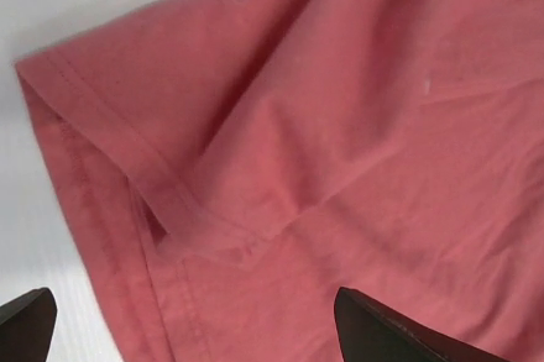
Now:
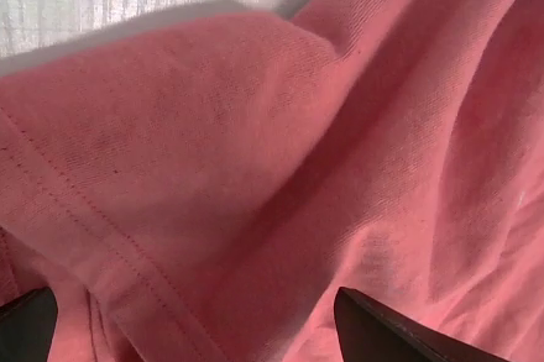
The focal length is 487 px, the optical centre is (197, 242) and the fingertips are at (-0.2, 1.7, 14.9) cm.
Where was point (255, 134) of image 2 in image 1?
[201, 58]
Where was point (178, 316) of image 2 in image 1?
[171, 181]
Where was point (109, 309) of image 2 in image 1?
[135, 184]
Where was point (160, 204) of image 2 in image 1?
[150, 106]
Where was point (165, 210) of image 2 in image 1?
[157, 112]
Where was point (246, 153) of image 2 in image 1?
[197, 70]
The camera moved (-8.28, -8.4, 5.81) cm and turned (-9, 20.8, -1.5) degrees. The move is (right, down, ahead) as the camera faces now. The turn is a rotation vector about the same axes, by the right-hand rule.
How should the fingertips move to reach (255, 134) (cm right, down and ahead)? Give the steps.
In image 1: (201, 58)
Lens distortion: small
Without the rotation = (201, 58) rotated by (9, -20.8, 1.5) degrees = (16, -55)
Parallax in x = 16 - 255 = -239 px
Pixels from centre = 16 - 197 = -181 px
Depth = (focal length * move right - pixels from centre * move ahead) / parallax = (487 * (-8.28) - (-181) * 5.81) / (-239) = (-4032.36 - (-1051.61)) / (-239) = -2980.75 / (-239) = 12.5 cm
Right of the camera = (x - centre x) * depth / focal length = (255 - 197) * 12.5 / 487 = 1.5 cm
Down from the camera = (y - centre y) * depth / focal length = (134 - 242) * 12.5 / 487 = -2.8 cm
Offset = (right, down, depth) - fingertips = (1.5, -2.8, 12.5) - (-0.2, 1.7, 14.9) = (1.7, -4.5, -2.4) cm
Between the fingers? no
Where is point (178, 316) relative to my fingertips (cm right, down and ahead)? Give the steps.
In image 1: (171, 181)
Lens distortion: small
Without the rotation = (171, 181) rotated by (9, -20.8, 1.5) degrees = (-20, 87)
Parallax in y = 87 - 316 = -229 px
Pixels from centre = 87 - 242 = -155 px
Depth = (focal length * move down - pixels from centre * move ahead) / parallax = (487 * (-8.4) - (-155) * 5.81) / (-229) = (-4090.8 - (-900.55)) / (-229) = -3190.25 / (-229) = 13.9 cm
Right of the camera = (x - centre x) * depth / focal length = (178 - 197) * 13.9 / 487 = -0.5 cm
Down from the camera = (y - centre y) * depth / focal length = (316 - 242) * 13.9 / 487 = 2.1 cm
Offset = (right, down, depth) - fingertips = (-0.5, 2.1, 13.9) - (-0.2, 1.7, 14.9) = (-0.3, 0.4, -1.0) cm
Between the fingers? yes
